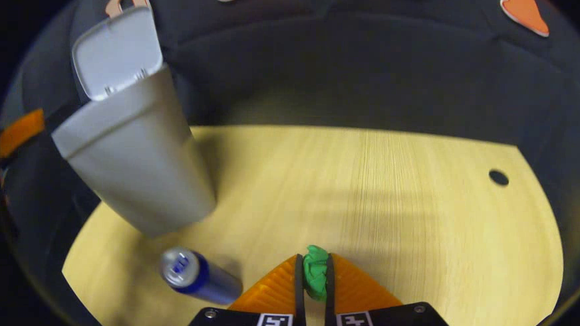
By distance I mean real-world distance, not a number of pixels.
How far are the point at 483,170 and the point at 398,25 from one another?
0.408m

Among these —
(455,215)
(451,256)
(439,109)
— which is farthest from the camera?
(439,109)

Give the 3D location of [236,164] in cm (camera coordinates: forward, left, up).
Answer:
(50.6, 12.9, -0.3)

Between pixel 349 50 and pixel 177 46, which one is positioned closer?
pixel 349 50

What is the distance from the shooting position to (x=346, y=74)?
0.419 meters

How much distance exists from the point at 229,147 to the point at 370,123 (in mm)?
375

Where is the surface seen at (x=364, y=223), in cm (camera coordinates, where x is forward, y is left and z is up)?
(31.9, -12.0, -11.1)

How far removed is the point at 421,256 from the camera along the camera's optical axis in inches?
9.54

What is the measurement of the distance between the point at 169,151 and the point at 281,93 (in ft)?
1.024

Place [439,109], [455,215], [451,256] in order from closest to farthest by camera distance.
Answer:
[451,256] → [455,215] → [439,109]

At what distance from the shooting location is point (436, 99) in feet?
1.286

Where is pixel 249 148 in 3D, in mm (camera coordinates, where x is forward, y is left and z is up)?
(546, 104, 43)

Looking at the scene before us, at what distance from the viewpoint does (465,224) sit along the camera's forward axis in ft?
0.846

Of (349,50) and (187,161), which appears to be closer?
(187,161)

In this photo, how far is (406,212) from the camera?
313 millimetres

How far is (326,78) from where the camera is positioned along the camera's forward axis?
0.440 m

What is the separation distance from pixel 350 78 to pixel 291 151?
9.35 inches

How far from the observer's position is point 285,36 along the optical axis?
380 mm

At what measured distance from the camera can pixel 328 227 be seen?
1.083 feet

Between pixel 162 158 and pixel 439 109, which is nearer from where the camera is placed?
pixel 162 158

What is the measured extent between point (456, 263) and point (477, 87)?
0.433 m

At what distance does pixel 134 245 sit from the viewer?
348 millimetres

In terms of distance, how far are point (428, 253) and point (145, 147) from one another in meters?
0.455
